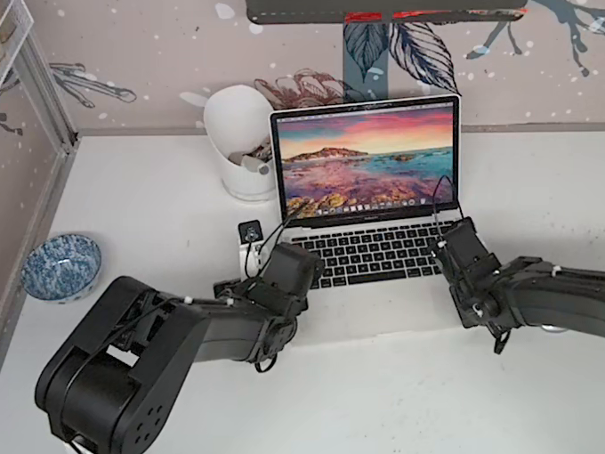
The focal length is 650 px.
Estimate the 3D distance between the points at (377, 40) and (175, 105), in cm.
40.6
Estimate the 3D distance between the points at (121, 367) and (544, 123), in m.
0.990
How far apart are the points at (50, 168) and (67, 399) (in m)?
0.842
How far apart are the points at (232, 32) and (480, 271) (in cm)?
61.9
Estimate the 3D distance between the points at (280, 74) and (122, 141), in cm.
33.7
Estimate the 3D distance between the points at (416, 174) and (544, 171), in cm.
27.6
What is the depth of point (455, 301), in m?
0.922
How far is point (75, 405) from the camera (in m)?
0.502
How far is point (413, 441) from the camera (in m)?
0.868
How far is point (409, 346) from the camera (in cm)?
95.7
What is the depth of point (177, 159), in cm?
121.6
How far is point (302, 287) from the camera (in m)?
0.820
